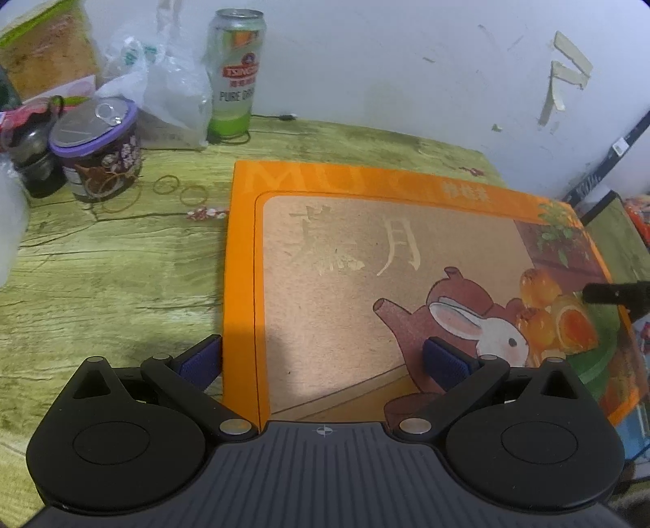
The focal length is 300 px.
What's the depth to the flat orange gift box at (x=406, y=264)?
Answer:
The camera is 17 centimetres from the flat orange gift box at (x=406, y=264).
Can you tell how far point (x=336, y=217) is from the camera?
Answer:
18 centimetres, roughly.
I want to know how far point (x=508, y=139) is from the camera.
Answer:
Approximately 53 centimetres.
